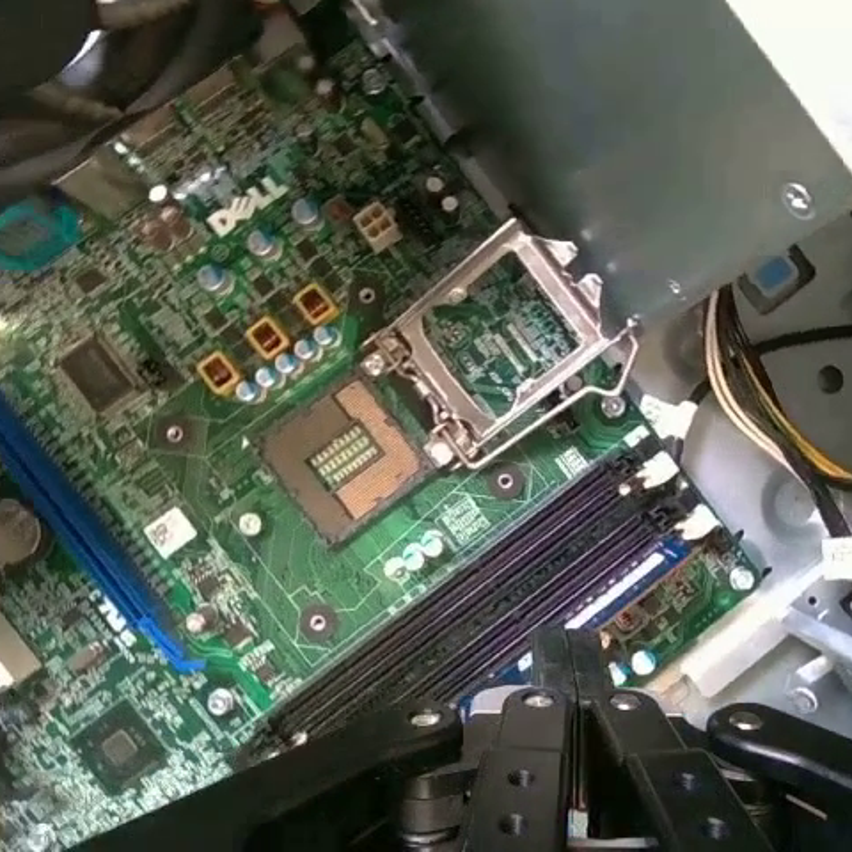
Q1. Looking at the square processor socket at (341, 453), how wide is it (cm)?
A1. 4

Q2. The green printed motherboard — depth (cm)?
A2. 22

Q3. How much is the distance from the green printed motherboard at (180, 362) to the square processor socket at (341, 453) (cm)?
A3. 6

